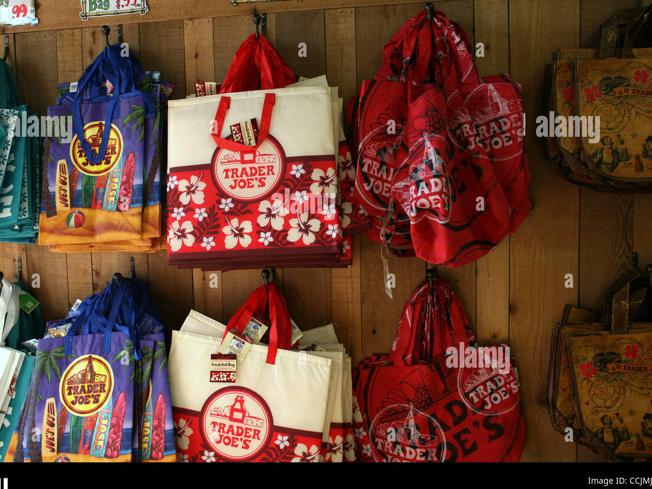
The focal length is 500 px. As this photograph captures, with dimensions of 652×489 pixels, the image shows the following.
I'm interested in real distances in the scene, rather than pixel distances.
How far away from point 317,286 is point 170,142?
65cm

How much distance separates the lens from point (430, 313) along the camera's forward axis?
1597 mm

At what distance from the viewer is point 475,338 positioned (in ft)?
5.40

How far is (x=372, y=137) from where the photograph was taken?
4.71 ft

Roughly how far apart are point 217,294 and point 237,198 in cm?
42

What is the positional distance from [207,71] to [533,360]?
1.41 metres

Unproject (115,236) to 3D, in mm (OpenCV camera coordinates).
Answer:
(-640, -24, 1503)

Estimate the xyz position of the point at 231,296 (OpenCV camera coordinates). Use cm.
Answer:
(-32, 18, 170)

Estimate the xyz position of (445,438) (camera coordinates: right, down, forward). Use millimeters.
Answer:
(357, 580, 1542)

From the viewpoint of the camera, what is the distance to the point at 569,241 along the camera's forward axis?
1.61m

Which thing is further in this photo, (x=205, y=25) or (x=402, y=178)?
(x=205, y=25)

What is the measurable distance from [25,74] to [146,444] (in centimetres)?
132

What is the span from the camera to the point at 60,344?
1537 mm

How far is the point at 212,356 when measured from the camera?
1503 millimetres

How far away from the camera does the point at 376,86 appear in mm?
1437

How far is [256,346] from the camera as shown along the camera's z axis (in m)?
1.49

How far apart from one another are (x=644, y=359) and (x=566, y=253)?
36 cm

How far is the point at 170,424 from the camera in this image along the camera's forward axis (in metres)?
1.48

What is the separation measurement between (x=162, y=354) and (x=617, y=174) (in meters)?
1.40
